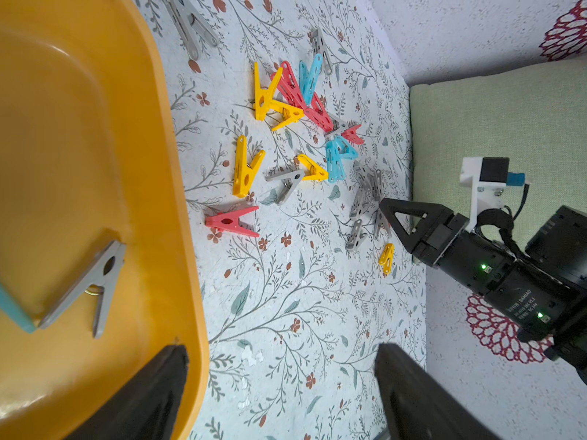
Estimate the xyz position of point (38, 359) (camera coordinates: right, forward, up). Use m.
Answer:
(-0.142, 0.132, -0.073)

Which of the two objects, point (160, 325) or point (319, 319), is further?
point (319, 319)

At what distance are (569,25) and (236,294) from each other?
0.794 metres

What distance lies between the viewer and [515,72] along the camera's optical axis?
0.547 meters

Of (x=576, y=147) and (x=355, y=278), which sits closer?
(x=355, y=278)

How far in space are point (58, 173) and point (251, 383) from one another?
228 mm

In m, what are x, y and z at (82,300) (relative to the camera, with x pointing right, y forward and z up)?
(-0.130, 0.147, -0.047)

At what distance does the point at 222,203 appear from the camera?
0.230 m

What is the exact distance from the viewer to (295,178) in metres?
0.298

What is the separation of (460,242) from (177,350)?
312 millimetres

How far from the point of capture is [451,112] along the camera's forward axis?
0.574 meters

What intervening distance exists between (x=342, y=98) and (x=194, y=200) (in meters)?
0.307

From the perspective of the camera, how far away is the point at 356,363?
393 mm

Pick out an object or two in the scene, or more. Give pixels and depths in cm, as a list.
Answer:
- yellow storage box [165,152]: 13.7 cm
- grey clothespin [97,274]: 14.6 cm

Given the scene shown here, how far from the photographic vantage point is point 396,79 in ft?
1.935

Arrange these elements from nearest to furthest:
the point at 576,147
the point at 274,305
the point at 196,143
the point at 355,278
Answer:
the point at 196,143 → the point at 274,305 → the point at 355,278 → the point at 576,147

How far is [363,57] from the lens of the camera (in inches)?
18.37

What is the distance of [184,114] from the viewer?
20.7 cm
